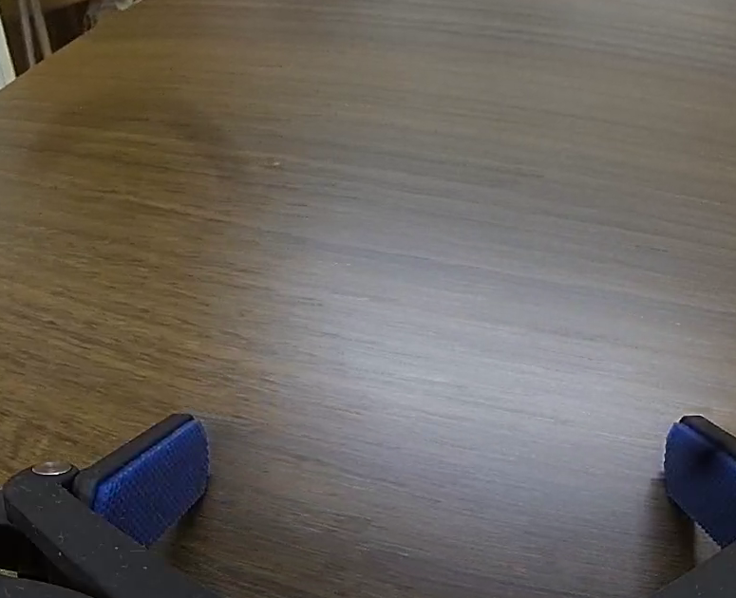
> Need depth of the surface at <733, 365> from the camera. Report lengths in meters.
~0.162 m
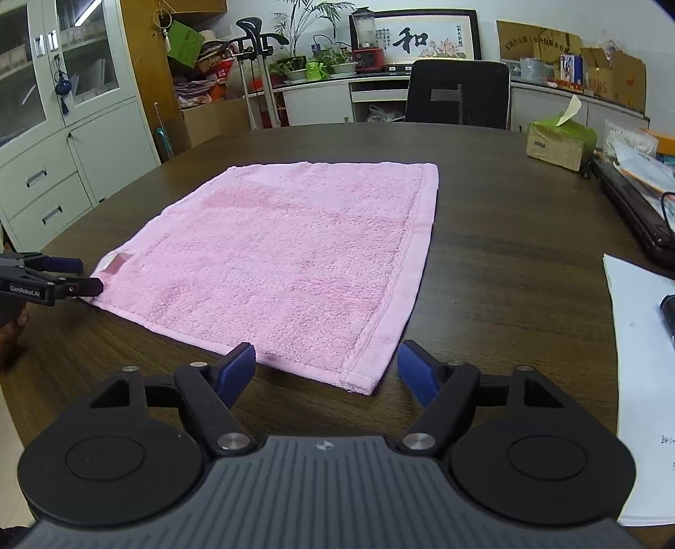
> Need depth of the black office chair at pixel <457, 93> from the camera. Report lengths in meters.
~0.917 m
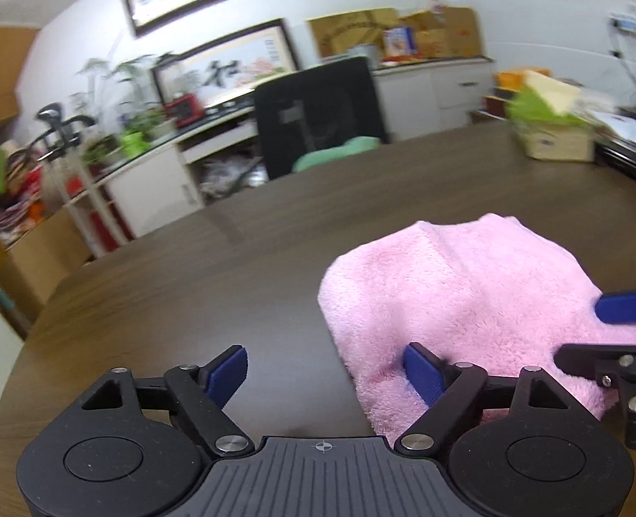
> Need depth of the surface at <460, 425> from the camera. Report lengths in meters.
~0.068 m
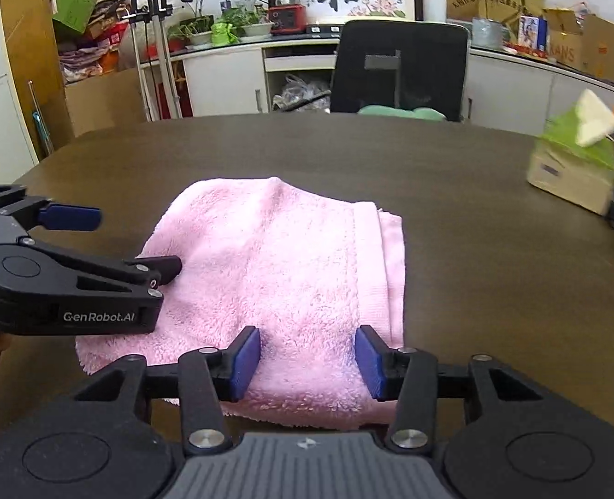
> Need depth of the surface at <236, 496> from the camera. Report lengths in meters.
~0.042 m
